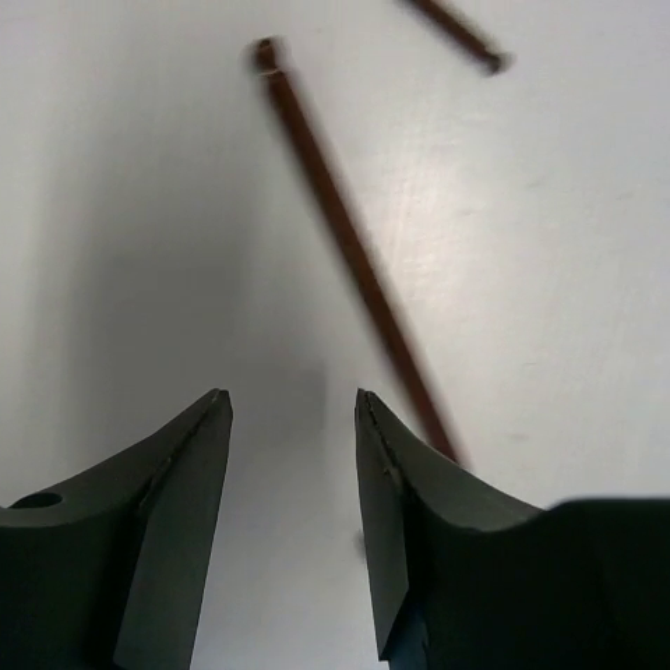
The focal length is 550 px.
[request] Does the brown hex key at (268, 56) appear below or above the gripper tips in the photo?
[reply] Above.
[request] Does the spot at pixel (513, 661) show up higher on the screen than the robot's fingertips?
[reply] No.
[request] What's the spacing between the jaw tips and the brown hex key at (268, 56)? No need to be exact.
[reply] 11 cm.
